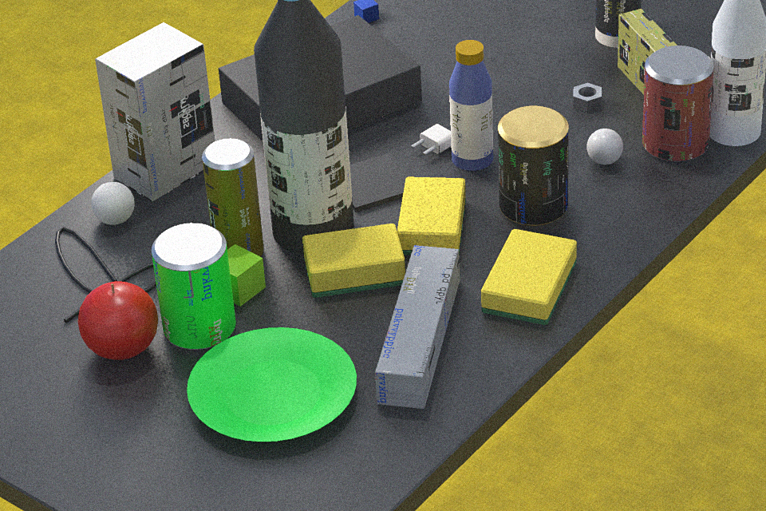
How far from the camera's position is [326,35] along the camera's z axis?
211.9 cm

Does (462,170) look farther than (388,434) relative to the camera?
Yes

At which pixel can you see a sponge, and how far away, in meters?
[353,260], 2.184 meters

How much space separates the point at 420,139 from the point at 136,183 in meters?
0.321

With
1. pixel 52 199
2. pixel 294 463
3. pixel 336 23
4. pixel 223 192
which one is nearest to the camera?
pixel 294 463

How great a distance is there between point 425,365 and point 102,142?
2074mm

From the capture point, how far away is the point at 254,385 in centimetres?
208.9

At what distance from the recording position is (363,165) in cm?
236.1

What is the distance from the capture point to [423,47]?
255.4cm

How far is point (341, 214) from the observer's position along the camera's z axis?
223.7cm

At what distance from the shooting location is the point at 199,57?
7.527 ft

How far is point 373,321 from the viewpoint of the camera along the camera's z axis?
2162 mm

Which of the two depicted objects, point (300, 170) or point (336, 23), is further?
point (336, 23)

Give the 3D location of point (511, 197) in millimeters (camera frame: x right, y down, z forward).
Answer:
(136, -61, 2255)

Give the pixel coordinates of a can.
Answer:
(677, 103)

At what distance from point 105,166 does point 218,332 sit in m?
1.869

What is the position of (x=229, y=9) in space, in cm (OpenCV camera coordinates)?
(-31.5, -50.4, 436.0)

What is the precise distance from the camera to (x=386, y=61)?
244.3 cm

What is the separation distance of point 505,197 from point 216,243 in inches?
13.47
